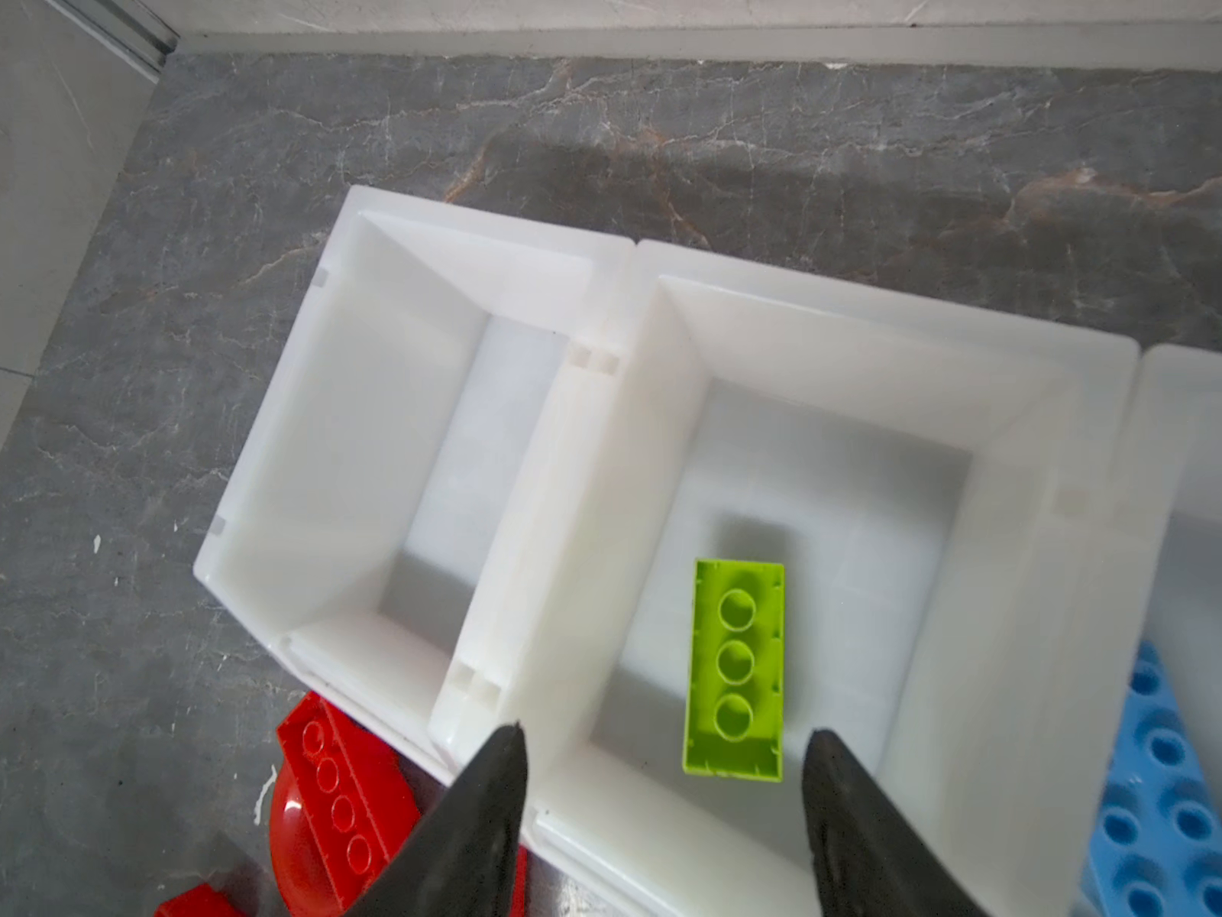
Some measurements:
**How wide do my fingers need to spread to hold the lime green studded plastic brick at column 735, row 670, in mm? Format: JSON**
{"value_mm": 28}

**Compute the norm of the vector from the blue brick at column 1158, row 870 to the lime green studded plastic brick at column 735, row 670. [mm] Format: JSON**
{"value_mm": 113}

